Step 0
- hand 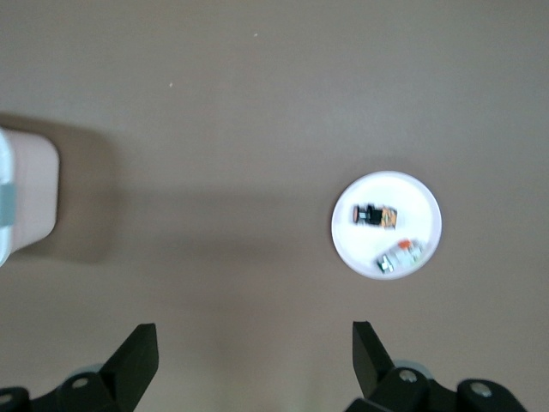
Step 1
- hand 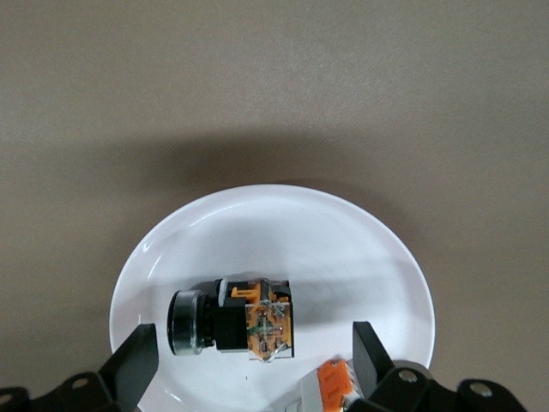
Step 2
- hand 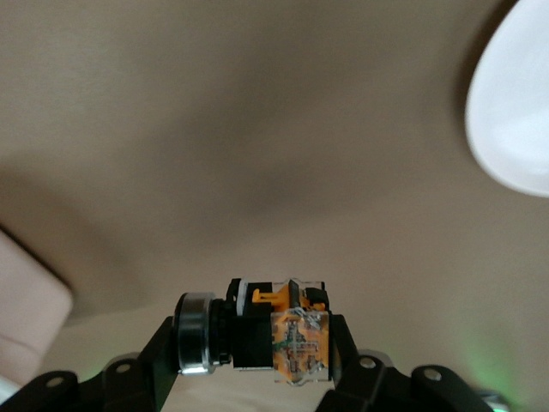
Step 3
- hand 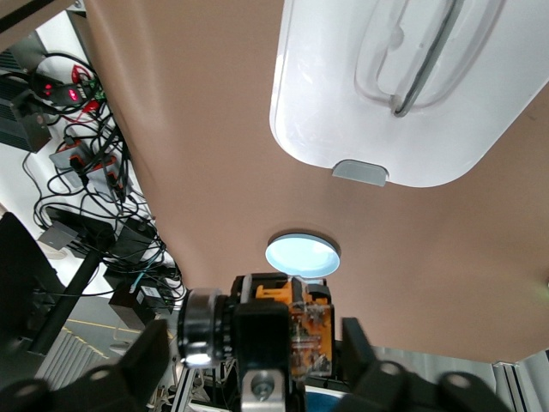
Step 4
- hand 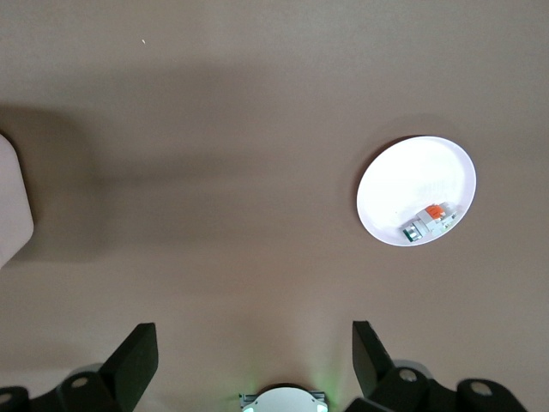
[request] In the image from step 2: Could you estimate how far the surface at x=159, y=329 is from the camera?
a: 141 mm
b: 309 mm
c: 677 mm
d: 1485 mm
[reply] a: 141 mm
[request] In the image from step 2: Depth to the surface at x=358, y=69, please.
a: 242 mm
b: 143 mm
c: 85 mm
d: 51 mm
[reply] a: 242 mm
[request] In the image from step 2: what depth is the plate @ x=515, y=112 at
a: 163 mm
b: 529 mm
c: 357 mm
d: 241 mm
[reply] d: 241 mm
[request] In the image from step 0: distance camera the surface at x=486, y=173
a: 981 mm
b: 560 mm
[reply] b: 560 mm
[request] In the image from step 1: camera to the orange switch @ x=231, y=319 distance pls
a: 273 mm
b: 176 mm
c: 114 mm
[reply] b: 176 mm
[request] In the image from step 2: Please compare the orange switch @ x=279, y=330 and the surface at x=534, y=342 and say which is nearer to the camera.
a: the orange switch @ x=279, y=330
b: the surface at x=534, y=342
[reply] a: the orange switch @ x=279, y=330
